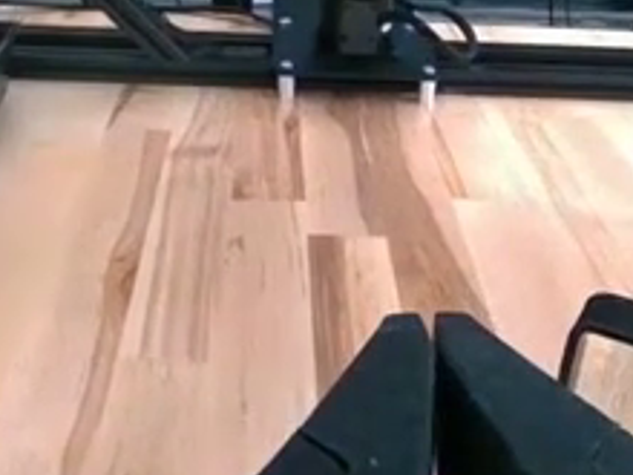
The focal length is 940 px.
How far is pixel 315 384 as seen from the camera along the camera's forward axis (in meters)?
0.41

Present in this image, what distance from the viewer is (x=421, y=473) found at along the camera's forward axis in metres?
0.07

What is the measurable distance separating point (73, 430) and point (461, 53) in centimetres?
48.7

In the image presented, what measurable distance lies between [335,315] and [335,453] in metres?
0.39

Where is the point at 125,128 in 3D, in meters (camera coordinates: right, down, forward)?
(-0.130, -0.075, 0.643)

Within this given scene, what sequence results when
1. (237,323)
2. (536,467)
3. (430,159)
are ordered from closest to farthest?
(536,467), (237,323), (430,159)

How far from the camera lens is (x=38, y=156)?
60.2cm

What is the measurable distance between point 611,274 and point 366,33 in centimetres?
30.0

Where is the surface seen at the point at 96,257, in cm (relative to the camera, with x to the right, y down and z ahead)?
(-11.5, 1.0, 49.8)

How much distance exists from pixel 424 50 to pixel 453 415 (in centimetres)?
66.9

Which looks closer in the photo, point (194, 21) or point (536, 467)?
point (536, 467)

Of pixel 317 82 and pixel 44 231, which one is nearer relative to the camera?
pixel 44 231

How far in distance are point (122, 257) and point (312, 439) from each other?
437 millimetres

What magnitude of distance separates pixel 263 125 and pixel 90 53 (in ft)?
0.58

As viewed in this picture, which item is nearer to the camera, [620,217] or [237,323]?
[237,323]

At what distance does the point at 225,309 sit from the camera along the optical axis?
463mm

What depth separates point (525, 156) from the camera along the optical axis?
2.072 feet

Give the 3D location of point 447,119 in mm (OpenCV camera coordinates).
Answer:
(97, -87, 681)

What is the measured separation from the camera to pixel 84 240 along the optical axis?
515 millimetres

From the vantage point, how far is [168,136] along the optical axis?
2.088 ft

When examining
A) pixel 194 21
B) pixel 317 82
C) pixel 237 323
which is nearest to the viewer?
pixel 237 323

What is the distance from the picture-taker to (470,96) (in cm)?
72.2

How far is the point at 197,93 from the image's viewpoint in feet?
2.32
